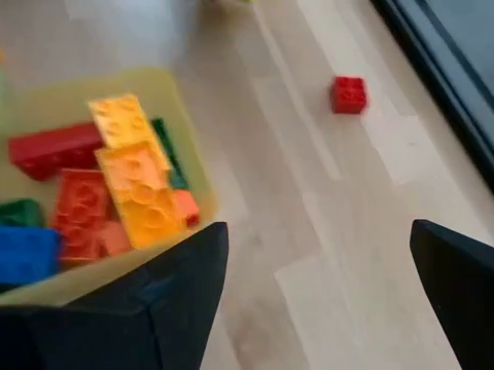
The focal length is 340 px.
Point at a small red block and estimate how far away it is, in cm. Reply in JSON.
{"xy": [348, 94], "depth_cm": 32.4}
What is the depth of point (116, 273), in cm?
20.0
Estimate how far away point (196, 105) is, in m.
0.306
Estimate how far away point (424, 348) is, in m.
0.267
